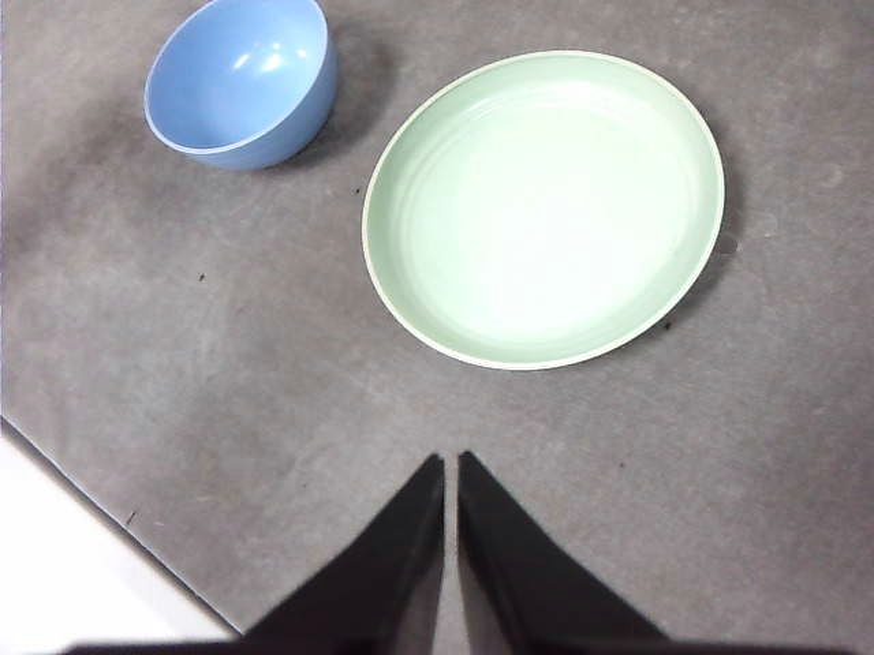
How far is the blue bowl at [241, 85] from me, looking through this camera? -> I'd estimate 46 cm.
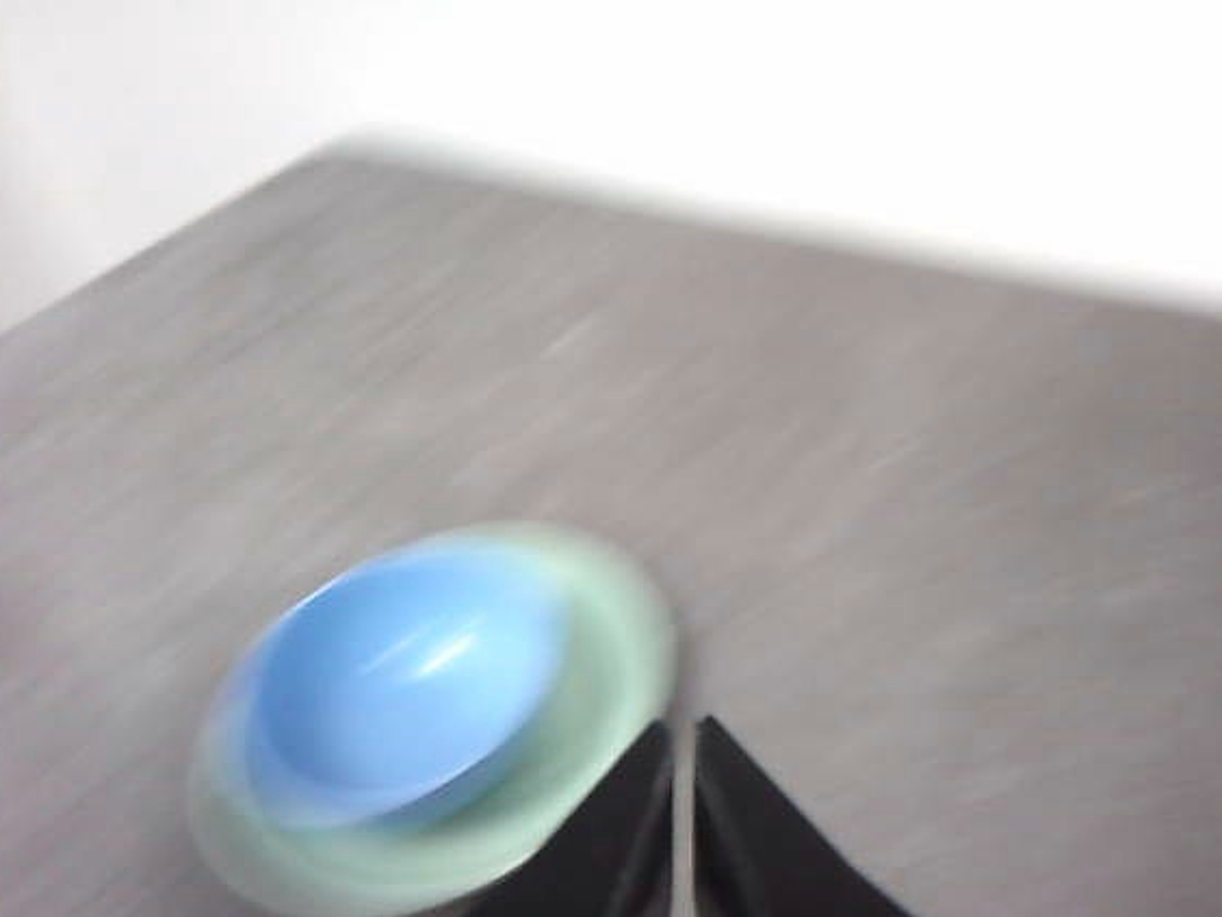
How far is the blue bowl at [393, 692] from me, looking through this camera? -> I'd estimate 48 cm.
